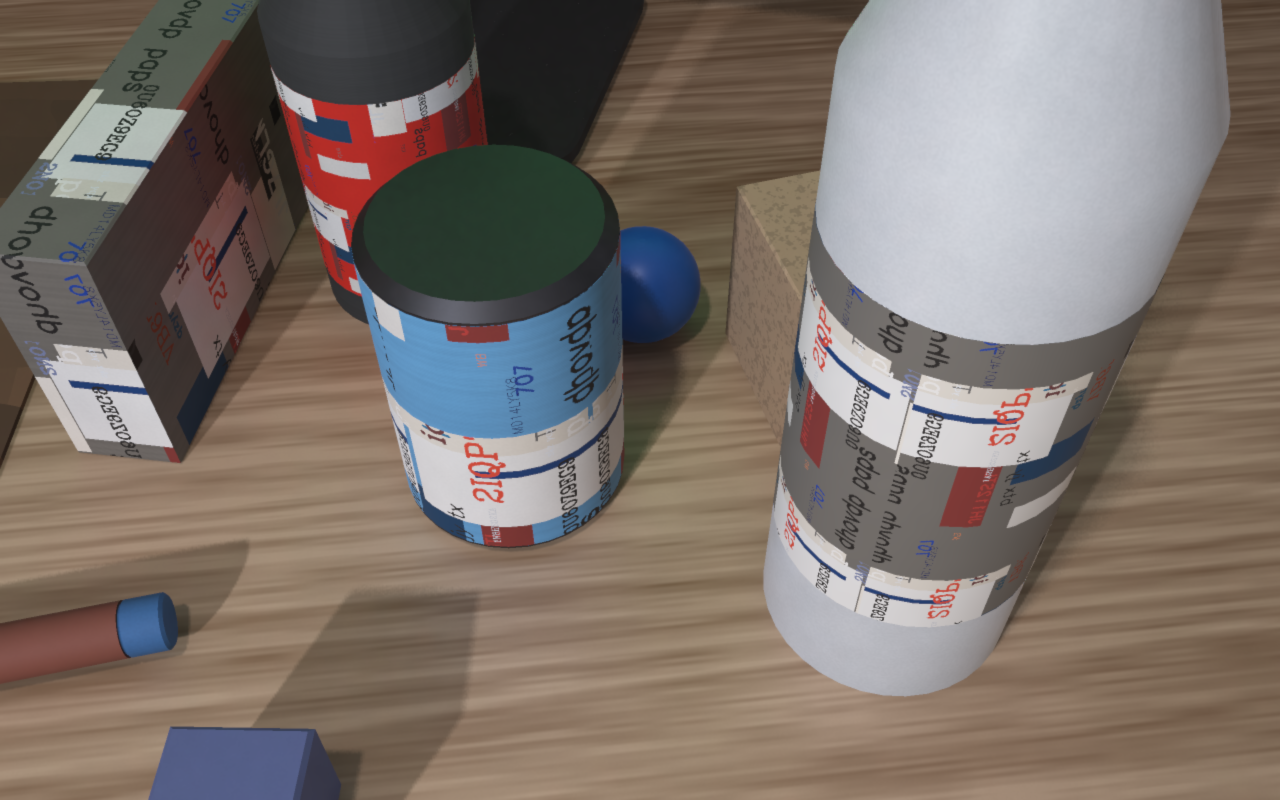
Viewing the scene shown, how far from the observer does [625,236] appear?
42.0 centimetres

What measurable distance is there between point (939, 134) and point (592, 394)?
15.5 cm

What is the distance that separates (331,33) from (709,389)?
6.91 inches

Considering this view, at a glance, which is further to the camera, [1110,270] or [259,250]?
[259,250]

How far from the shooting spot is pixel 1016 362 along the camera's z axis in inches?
9.38

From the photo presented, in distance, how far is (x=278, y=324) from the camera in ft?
1.476

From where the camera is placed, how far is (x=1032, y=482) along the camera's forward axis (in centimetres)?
27.3

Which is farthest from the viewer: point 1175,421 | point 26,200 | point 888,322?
point 1175,421

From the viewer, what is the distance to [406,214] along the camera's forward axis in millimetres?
323

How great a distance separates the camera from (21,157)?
0.515 metres

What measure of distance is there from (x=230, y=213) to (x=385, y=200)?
12.4 centimetres

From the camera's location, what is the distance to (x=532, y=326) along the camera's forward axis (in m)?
0.305

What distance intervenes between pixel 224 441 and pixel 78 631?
0.090 meters

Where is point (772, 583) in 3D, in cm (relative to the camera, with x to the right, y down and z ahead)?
(4.0, 5.6, 35.5)

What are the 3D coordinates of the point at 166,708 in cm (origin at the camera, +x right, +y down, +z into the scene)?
(-13.9, 9.1, 34.5)

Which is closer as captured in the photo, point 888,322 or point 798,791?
point 888,322

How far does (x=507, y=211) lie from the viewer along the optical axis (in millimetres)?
324
